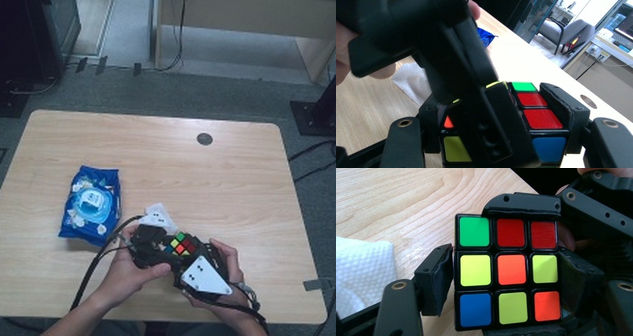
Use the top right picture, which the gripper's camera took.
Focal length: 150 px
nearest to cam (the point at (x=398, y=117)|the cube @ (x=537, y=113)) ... cube @ (x=537, y=113)
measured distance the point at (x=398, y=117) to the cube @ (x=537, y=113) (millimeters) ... 139
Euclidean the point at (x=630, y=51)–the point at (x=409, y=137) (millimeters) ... 1760
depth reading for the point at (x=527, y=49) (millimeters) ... 500
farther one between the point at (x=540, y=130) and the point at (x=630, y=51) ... point at (x=630, y=51)
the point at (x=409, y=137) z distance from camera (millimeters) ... 70
